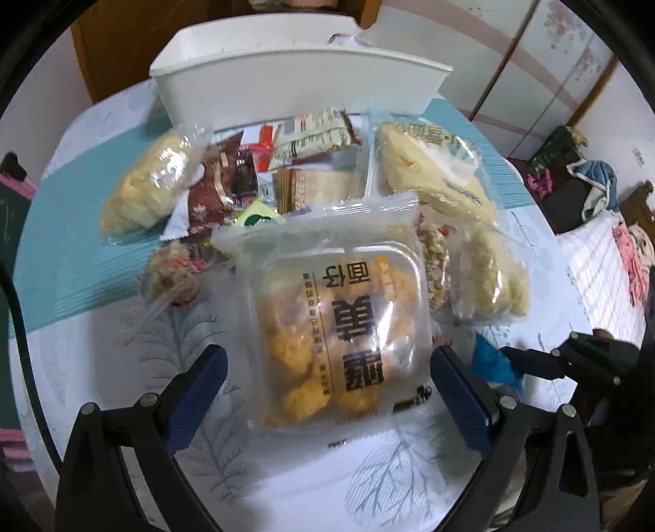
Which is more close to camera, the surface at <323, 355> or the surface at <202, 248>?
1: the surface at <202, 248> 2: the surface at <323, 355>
2: the surface at <323, 355>
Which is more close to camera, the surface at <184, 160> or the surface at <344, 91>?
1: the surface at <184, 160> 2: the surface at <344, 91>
1: the surface at <184, 160>
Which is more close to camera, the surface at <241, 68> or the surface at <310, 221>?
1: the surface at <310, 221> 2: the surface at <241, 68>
1: the surface at <310, 221>
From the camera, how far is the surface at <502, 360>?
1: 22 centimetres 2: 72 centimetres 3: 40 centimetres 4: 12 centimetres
4: 12 centimetres
